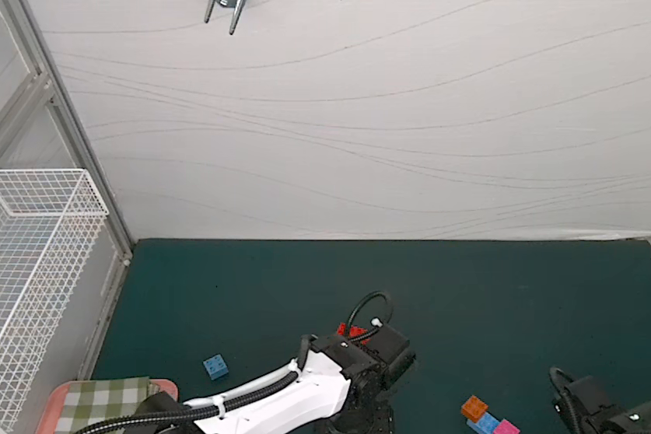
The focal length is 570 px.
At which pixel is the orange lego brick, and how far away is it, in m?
(473, 408), 0.943 m
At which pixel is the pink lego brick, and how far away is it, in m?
(505, 432), 0.920 m
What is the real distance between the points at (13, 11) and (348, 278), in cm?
69.3
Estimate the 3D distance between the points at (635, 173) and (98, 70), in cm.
102.8
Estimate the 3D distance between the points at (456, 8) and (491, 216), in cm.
45.8
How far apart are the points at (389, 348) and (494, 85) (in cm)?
54.5
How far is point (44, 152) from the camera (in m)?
0.98
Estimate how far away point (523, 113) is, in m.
1.05
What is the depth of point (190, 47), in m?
0.93
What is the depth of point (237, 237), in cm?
129.8
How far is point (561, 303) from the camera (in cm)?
114.6
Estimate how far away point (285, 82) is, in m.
0.98
